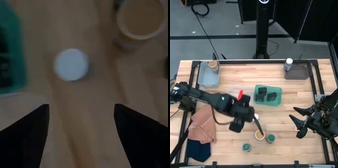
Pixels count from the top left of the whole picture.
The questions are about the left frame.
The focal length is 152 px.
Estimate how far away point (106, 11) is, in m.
0.30
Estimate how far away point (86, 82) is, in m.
0.32
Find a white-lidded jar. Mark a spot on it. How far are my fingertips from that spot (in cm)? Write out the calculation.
Where the fingertips would meet: pixel (83, 111), depth ≈ 11.0 cm
White-lidded jar: pixel (71, 65), depth ≈ 21.2 cm
Forward = object depth - fingertip depth = 21.2 - 11.0 = 10.2 cm
Right of the fingertips ≈ -0.7 cm
Down from the fingertips ≈ -4.8 cm
Distance = √(forward² + right² + down²) = √(10.2² + (-0.7)² + (-4.8)²) = 11.3 cm
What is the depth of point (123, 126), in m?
0.09
